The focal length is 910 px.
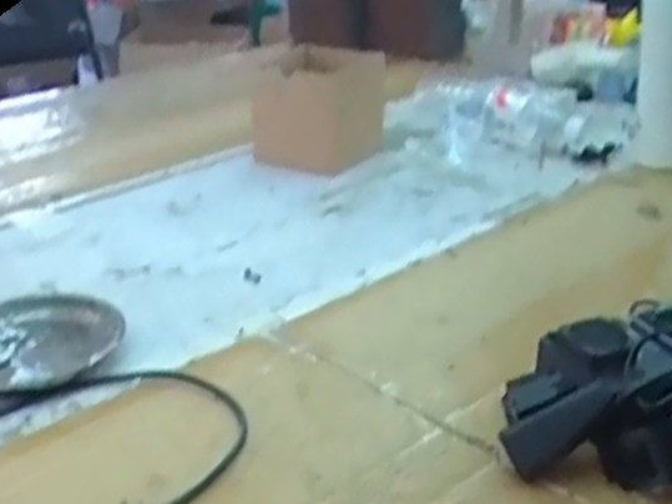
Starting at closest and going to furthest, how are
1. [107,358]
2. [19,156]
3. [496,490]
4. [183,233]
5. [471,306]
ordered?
1. [496,490]
2. [107,358]
3. [471,306]
4. [183,233]
5. [19,156]

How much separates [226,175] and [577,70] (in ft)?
2.12

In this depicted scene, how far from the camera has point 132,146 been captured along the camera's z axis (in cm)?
119.0

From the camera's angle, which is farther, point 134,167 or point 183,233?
point 134,167

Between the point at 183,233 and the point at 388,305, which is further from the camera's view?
the point at 183,233

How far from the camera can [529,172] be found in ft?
3.51

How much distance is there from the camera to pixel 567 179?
1046mm

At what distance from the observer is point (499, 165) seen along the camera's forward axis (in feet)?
3.54

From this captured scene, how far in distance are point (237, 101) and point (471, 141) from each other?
1.190 feet

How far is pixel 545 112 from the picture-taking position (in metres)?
1.15

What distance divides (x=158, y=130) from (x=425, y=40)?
24.29 inches

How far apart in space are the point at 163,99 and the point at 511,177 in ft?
1.90

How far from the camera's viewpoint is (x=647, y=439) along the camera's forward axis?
0.55m

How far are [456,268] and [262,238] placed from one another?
0.20m

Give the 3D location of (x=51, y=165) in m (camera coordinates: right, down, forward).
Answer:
(-0.354, -0.108, 1.130)

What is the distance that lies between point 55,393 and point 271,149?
49.3 cm

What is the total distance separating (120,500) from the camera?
542 millimetres

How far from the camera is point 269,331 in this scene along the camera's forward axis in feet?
2.42

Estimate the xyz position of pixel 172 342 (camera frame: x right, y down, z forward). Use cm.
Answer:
(-12.9, 7.1, 71.8)

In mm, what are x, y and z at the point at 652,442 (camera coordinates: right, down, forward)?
(188, 113, 546)

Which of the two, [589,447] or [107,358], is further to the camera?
[107,358]

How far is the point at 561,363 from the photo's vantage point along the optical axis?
2.028 feet

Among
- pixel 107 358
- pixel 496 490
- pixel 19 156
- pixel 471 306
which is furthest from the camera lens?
pixel 19 156
